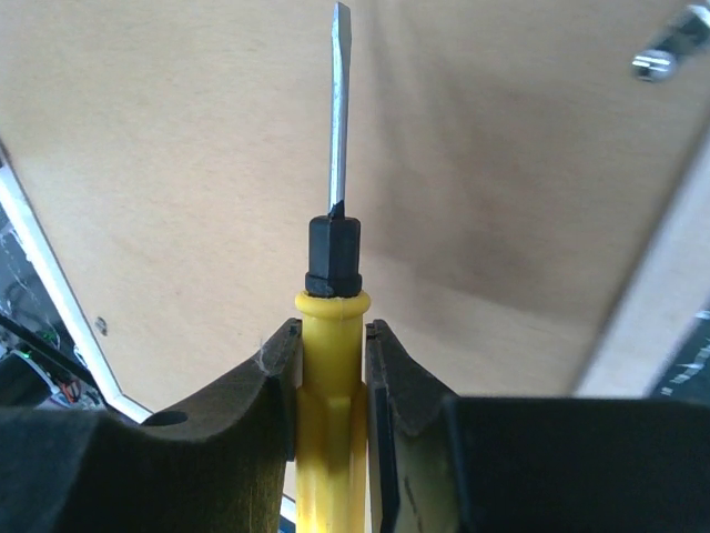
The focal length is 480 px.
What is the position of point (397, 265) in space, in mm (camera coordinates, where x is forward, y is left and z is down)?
(165, -15, 0)

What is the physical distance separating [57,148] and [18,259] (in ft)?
0.67

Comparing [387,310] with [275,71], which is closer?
[275,71]

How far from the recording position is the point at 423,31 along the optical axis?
0.386ft

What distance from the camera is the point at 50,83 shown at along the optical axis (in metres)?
0.21

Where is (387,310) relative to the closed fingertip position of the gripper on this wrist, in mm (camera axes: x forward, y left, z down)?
(30, -19, -3)

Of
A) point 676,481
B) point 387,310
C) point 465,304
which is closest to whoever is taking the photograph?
point 676,481

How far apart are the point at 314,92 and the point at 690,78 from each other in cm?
9.4

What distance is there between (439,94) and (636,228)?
60 millimetres

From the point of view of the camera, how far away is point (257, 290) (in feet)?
0.71

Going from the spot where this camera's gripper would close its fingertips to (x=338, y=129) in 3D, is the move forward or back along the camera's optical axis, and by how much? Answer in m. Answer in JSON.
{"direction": "back", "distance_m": 0.031}

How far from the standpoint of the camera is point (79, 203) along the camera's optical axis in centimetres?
25.5

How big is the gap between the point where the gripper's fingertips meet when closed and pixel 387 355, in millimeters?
43

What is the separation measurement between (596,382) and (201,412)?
4.97 inches

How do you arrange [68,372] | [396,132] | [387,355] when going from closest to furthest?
[387,355] → [396,132] → [68,372]

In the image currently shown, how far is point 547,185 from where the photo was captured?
4.86 inches

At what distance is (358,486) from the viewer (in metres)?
0.12

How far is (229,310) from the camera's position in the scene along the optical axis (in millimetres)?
238

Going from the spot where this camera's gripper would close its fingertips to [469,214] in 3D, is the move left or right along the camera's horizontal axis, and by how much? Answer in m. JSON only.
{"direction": "right", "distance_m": 0.040}

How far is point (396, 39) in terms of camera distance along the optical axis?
12.2cm

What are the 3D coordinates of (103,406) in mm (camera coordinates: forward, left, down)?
(499, 262, 147)

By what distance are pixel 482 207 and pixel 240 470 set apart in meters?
0.10

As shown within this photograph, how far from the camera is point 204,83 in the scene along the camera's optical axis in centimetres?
16.3

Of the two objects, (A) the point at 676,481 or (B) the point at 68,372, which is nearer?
(A) the point at 676,481

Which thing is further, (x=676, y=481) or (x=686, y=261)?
(x=686, y=261)

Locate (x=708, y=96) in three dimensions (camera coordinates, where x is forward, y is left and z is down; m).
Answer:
(0.098, -0.073, -0.035)

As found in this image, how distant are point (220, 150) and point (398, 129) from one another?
0.07m
